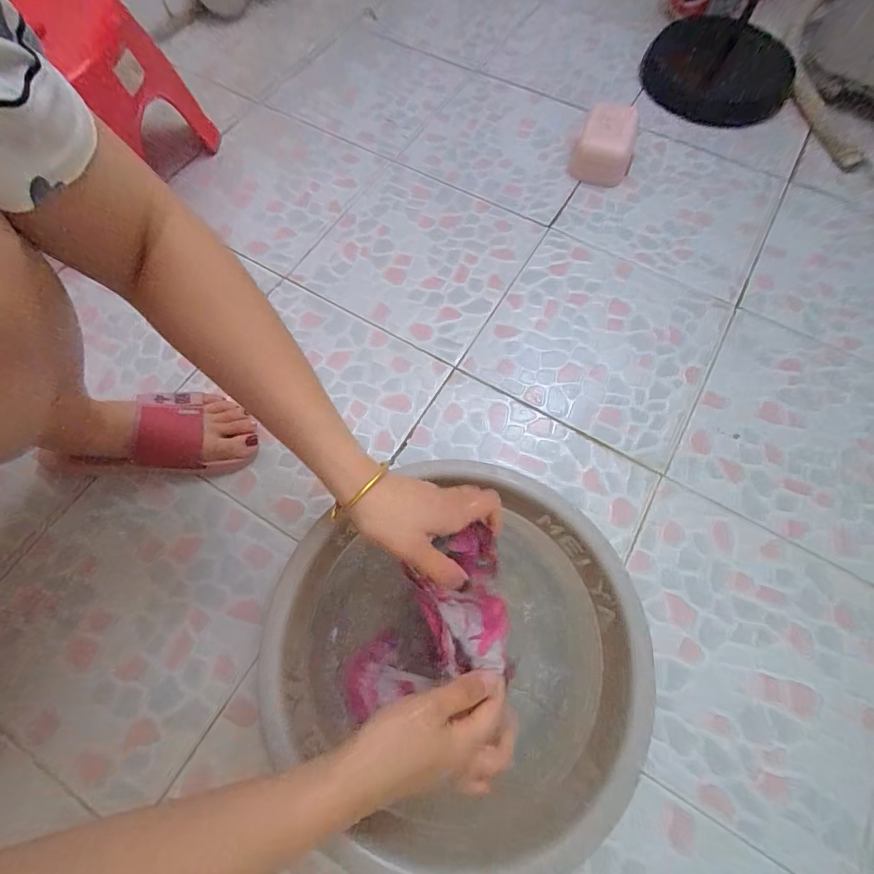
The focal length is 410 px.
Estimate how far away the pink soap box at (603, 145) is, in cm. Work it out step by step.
Endpoints: (613, 103), (594, 186)
True span ≈ 14.1 cm
Apparent span = √((613 - 594)² + (186 - 103)²) = 85 px
Depth = focal length · true span / apparent span = 410 · 14.1 / 85 = 68.0 cm
